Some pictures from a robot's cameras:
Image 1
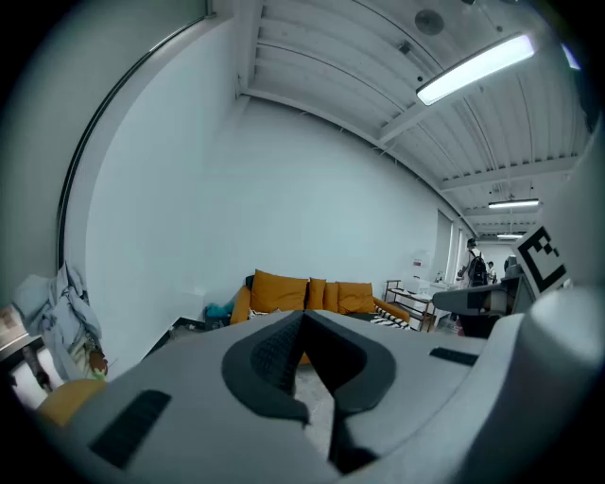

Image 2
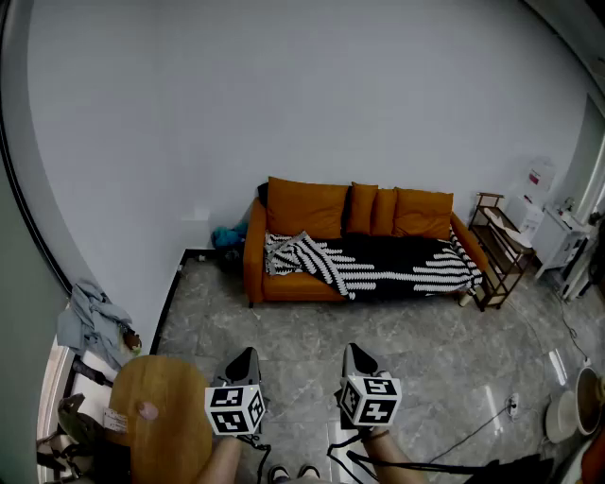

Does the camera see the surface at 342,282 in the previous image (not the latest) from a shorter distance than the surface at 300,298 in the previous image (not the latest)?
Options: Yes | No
No
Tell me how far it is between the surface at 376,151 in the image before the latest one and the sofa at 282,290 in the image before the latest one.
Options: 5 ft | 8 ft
8 ft
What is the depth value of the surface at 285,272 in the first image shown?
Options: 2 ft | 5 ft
5 ft
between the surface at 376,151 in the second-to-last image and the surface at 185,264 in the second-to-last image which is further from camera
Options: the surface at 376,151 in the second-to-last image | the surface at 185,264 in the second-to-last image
the surface at 376,151 in the second-to-last image
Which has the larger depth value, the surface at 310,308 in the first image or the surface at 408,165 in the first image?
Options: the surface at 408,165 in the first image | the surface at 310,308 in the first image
the surface at 408,165 in the first image
